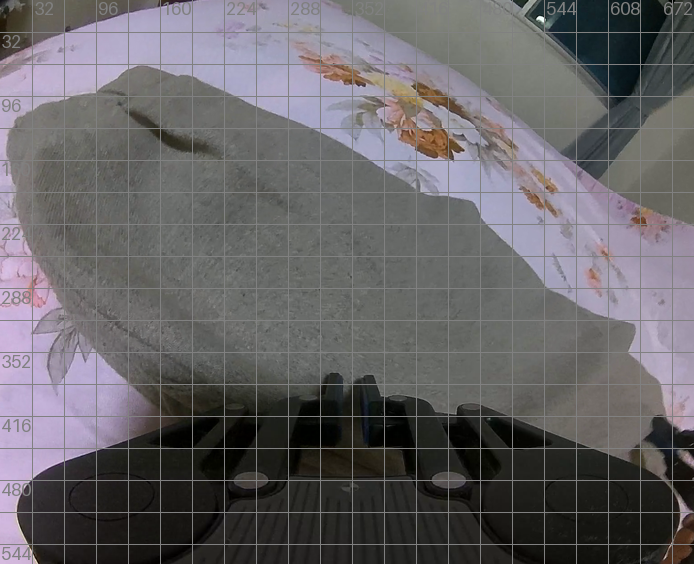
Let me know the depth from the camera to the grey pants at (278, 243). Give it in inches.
~6.9in
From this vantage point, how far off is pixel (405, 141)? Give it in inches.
~14.5in
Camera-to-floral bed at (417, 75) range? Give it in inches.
~24.8in
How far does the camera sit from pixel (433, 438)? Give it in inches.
~3.0in
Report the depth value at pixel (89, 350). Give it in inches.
~4.5in
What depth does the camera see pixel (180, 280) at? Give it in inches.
~5.6in
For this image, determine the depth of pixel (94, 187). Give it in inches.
~5.2in
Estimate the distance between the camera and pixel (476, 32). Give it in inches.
~52.0in
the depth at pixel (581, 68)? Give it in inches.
~49.2in
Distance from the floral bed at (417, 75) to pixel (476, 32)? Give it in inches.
~48.6in
